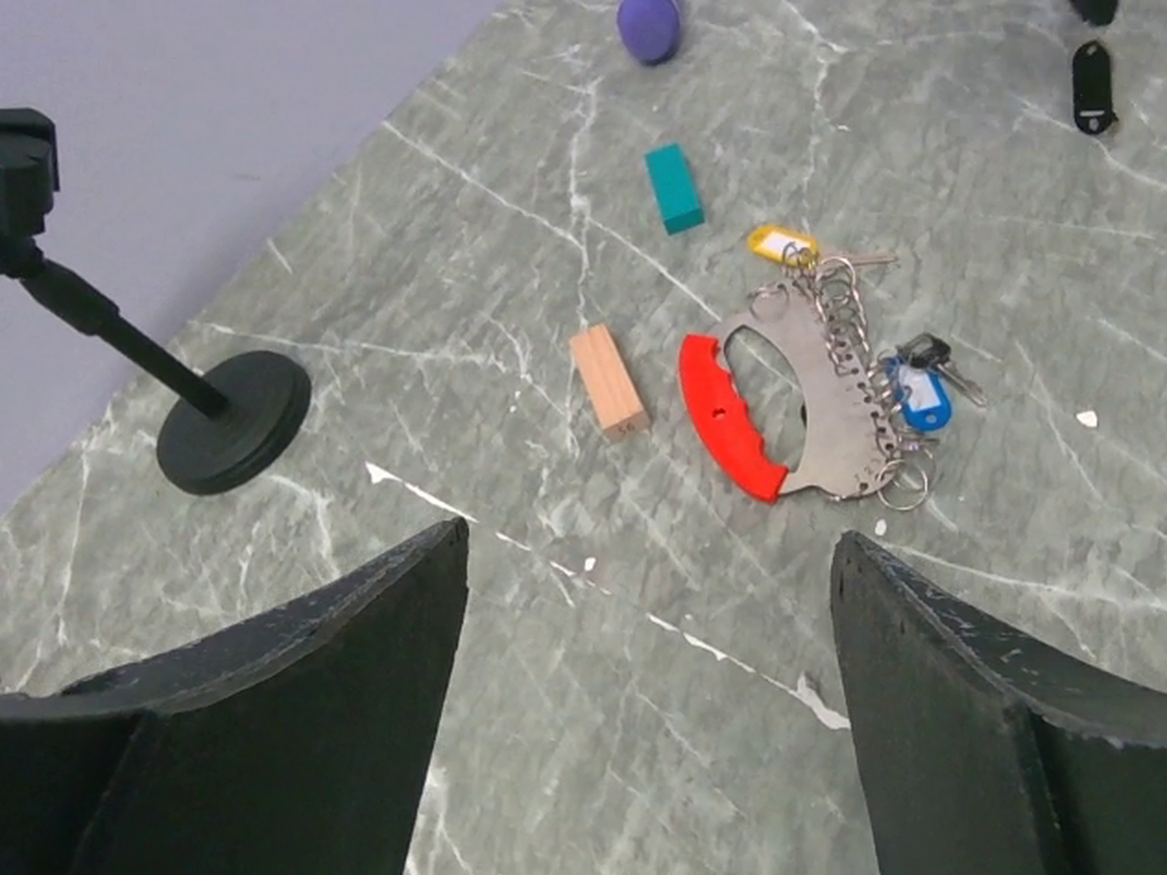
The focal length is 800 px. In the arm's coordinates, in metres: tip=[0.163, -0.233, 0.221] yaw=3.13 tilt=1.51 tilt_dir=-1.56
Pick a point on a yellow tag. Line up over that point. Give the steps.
Yellow tag: pixel (778, 244)
Where the gripper would land: (817, 792)
Offset right in the picture ≈ 0.004 m
Offset up in the picture ≈ 0.304 m
Picture right, in the arm's axes = (cos(yaw), sin(yaw)) = (cos(3.13), sin(3.13)) = (-1.000, 0.012)
Picture up, in the arm's axes = (-sin(yaw), cos(yaw)) = (-0.012, -1.000)
Move = offset right · picture right + offset up · picture up = 0.004 · (-1.000, 0.012) + 0.304 · (-0.012, -1.000) = (-0.008, -0.304) m
Target = tip + move = (0.163, -0.233) + (-0.008, -0.304) = (0.155, -0.537) m
Length of the move = √((-0.008)² + (-0.304)²) = 0.304 m
Lined up before the move (within 0.02 m)? 0.304 ≥ 0.02, so no
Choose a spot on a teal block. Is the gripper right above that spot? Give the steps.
Teal block: pixel (680, 207)
Where the gripper would land: (817, 792)
Offset right in the picture ≈ -0.054 m
Offset up in the picture ≈ 0.347 m
Picture right, in the arm's axes = (cos(yaw), sin(yaw)) = (cos(3.13), sin(3.13)) = (-1.000, 0.012)
Picture up, in the arm's axes = (-sin(yaw), cos(yaw)) = (-0.012, -1.000)
Move = offset right · picture right + offset up · picture up = -0.054 · (-1.000, 0.012) + 0.347 · (-0.012, -1.000) = (0.050, -0.348) m
Target = tip + move = (0.163, -0.233) + (0.050, -0.348) = (0.213, -0.581) m
Length of the move = √(0.050² + (-0.348)²) = 0.352 m
Lined up (within 0.02 m)? 0.352 ≥ 0.02, so no
